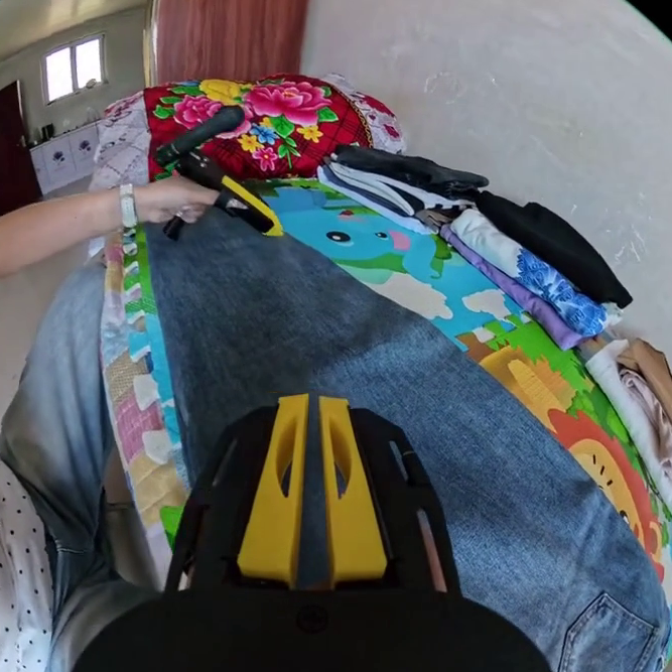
The estimated depth of the surface at (59, 325) from the camera is 38 cm.
The estimated depth of the surface at (130, 377) from the camera is 32 cm.
The estimated depth of the surface at (437, 356) from the camera is 36 cm.
The estimated depth of the surface at (326, 216) from the camera is 72 cm.
The estimated depth of the surface at (66, 296) from the camera is 39 cm.
The estimated depth of the surface at (94, 345) from the camera is 42 cm.
The camera is separated from the surface at (397, 195) by 71 cm.
The 3D distance between the surface at (326, 216) and the surface at (66, 296) comes to 62 cm.
